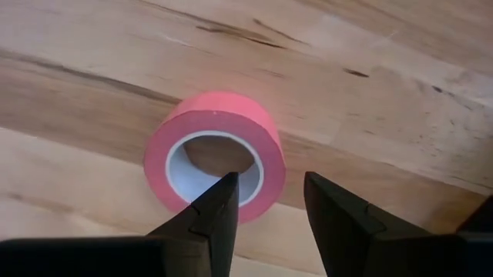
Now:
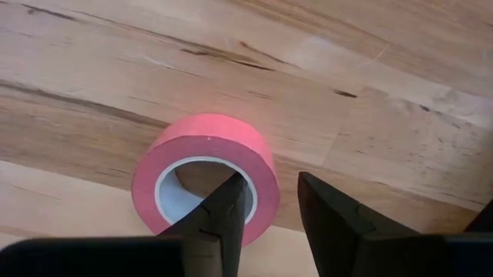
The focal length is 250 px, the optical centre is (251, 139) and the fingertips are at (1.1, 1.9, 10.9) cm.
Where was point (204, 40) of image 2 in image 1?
[219, 17]
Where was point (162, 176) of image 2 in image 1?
[172, 150]
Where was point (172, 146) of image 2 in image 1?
[182, 120]
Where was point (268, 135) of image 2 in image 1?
[278, 113]
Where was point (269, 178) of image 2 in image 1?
[276, 155]
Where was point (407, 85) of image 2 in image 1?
[421, 65]
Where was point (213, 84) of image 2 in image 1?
[226, 61]
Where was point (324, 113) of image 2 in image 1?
[335, 92]
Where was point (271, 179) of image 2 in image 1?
[277, 157]
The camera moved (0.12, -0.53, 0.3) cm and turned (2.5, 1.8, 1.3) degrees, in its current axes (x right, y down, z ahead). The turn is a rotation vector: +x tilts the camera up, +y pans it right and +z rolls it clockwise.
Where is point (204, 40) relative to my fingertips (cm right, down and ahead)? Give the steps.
In image 1: (219, 17)
Lens distortion: small
Without the rotation = (219, 17) rotated by (-2.5, -1.8, -1.3) degrees = (209, 31)
Disparity in y = 31 - 40 = -9 px, too small to triangulate
Depth by eye ≈ 10.2 cm
Right of the camera = (x - centre x) · depth / focal length = (204 - 251) · 10.2 / 250 = -1.9 cm
Down from the camera = (y - centre y) · depth / focal length = (40 - 139) · 10.2 / 250 = -4.0 cm
From the fingertips = (right, down, depth) - fingertips = (-1.9, -4.0, 10.2) - (1.1, 1.9, 10.9) = (-3.0, -5.9, -0.7) cm
If I closed now, would that point be between the fingertips? no
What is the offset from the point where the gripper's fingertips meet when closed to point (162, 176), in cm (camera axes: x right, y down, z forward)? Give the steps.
In image 1: (172, 150)
Lens distortion: small
Without the rotation = (172, 150) rotated by (-2.5, -1.8, -1.3) degrees = (163, 163)
Disparity in y = 163 - 176 = -13 px
Pixels from centre = 163 - 139 = 24 px
Depth = (focal length · move down - pixels from centre · move ahead) / disparity = (250 · (-0.53) - 24 · 0.3) / (-13) = (-132.5 - 7.2) / (-13) = -139.7 / (-13) = 10.7 cm
Right of the camera = (x - centre x) · depth / focal length = (162 - 251) · 10.7 / 250 = -3.8 cm
Down from the camera = (y - centre y) · depth / focal length = (176 - 139) · 10.7 / 250 = 1.6 cm
From the fingertips = (right, down, depth) - fingertips = (-3.8, 1.6, 10.7) - (1.1, 1.9, 10.9) = (-4.9, -0.3, -0.2) cm
If I closed now, would that point be between the fingertips? maybe
